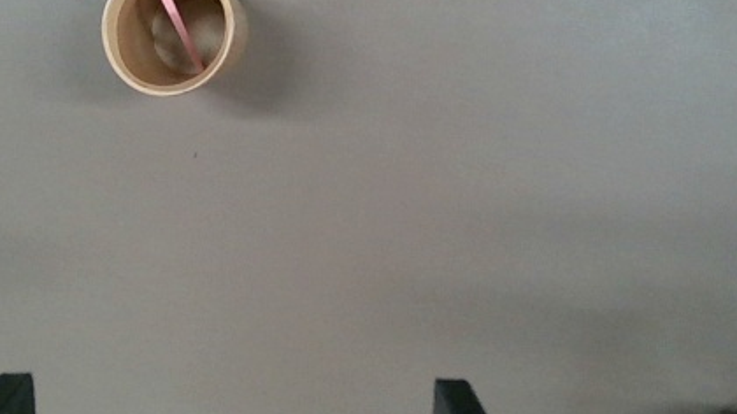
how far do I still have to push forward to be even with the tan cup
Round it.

Around 35 cm.

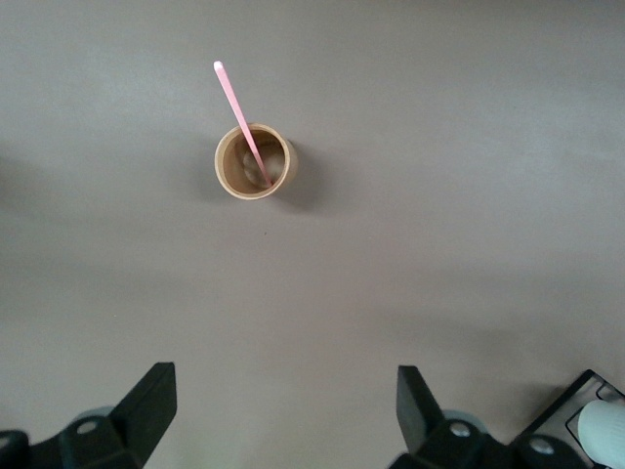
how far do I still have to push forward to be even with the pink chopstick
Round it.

Around 19 cm.

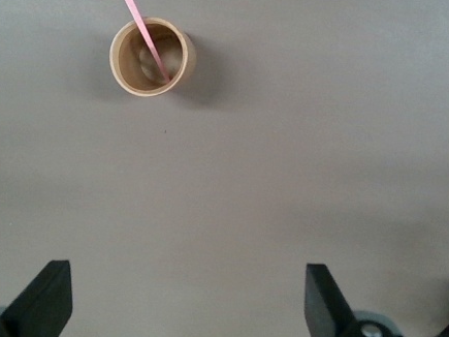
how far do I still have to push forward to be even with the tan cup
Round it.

Around 34 cm.

